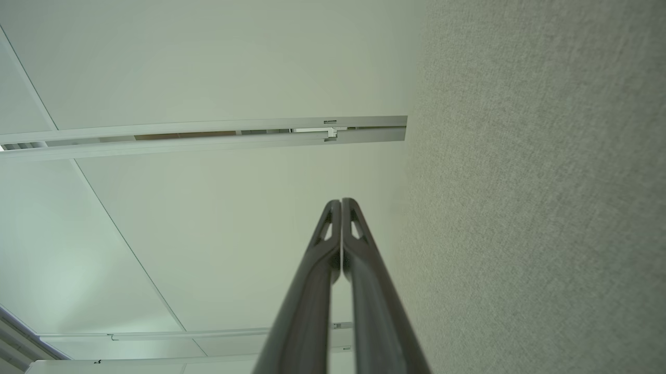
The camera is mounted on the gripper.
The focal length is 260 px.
The z-distance from the camera to the spot at pixel (470, 85) is 220mm.
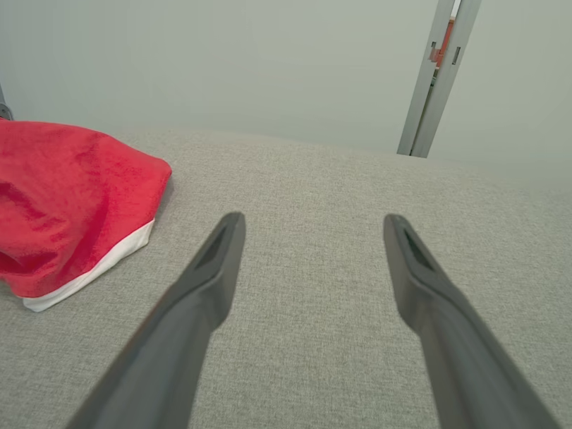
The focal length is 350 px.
The z-distance from the camera to the spot at pixel (173, 332) is 69mm.
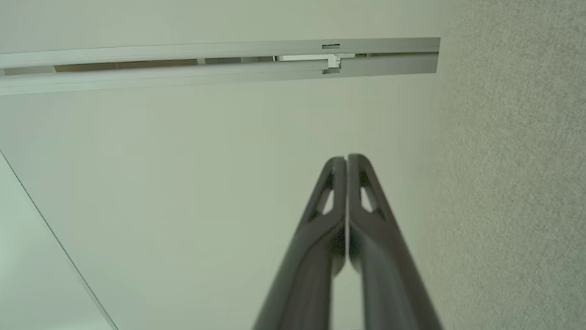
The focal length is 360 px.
The z-distance from the camera to the spot at pixel (541, 326) is 212mm.
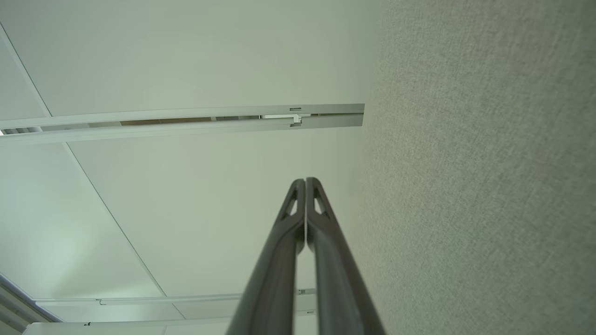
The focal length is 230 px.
The z-distance from the camera to the spot at pixel (478, 319) is 162mm.
